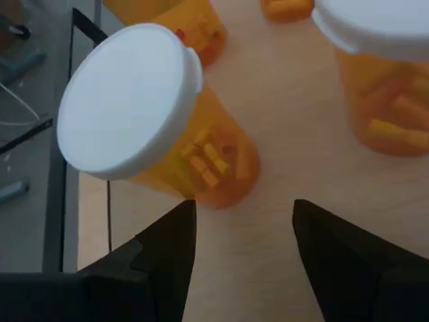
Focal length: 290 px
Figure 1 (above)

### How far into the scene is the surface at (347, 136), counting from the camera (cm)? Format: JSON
{"estimate_cm": 10.8}

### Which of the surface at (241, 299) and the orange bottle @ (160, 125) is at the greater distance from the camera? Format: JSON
{"estimate": "surface at (241, 299)"}

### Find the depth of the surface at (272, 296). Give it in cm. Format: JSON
{"estimate_cm": 10.3}

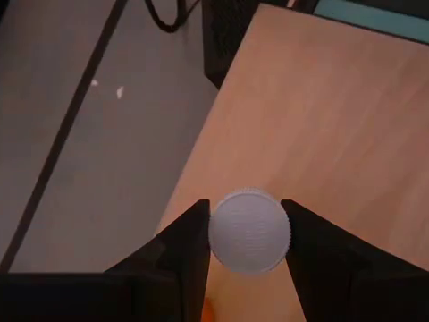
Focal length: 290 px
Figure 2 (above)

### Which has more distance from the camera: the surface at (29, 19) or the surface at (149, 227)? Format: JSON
{"estimate": "surface at (29, 19)"}

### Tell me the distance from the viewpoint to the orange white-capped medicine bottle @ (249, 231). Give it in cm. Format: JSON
{"estimate_cm": 8.9}

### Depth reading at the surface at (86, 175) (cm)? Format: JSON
{"estimate_cm": 150.4}

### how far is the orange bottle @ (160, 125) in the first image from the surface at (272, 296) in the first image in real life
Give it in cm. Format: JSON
{"estimate_cm": 7.6}

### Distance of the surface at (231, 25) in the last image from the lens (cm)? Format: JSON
{"estimate_cm": 66.9}

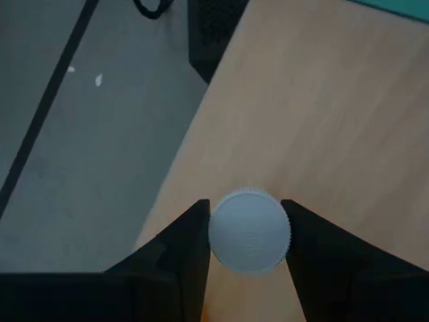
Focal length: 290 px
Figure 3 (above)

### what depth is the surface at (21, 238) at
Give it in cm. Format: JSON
{"estimate_cm": 147.1}

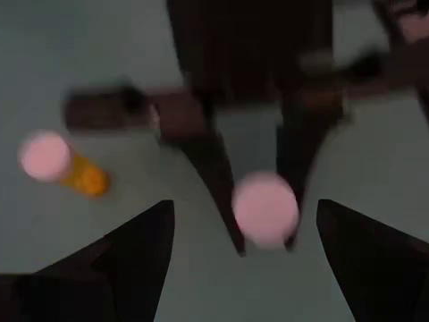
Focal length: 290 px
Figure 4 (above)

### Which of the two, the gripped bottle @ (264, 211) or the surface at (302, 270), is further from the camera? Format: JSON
{"estimate": "surface at (302, 270)"}

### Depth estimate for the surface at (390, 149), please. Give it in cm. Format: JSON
{"estimate_cm": 20.5}

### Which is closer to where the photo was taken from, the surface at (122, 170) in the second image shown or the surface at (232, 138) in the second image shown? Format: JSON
{"estimate": "surface at (232, 138) in the second image shown"}

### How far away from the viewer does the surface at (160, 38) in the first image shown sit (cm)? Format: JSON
{"estimate_cm": 7.5}

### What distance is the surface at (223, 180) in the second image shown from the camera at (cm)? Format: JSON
{"estimate_cm": 17.2}

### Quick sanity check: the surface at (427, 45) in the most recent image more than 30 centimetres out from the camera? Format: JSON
{"estimate": false}

